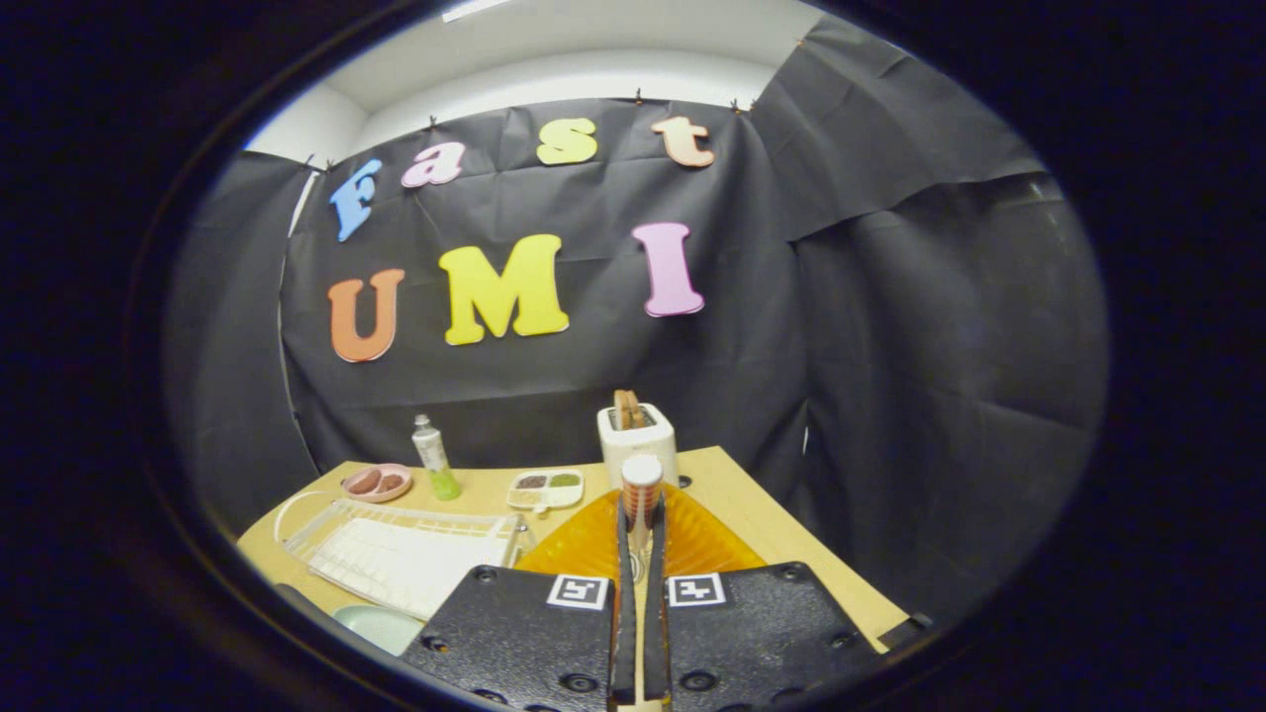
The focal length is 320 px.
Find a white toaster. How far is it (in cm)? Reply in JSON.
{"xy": [644, 441], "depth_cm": 51.6}
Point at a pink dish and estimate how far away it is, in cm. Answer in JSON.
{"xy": [393, 473], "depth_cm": 59.4}
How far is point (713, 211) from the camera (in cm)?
82.7
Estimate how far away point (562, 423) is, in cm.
82.4
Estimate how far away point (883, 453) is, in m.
0.581
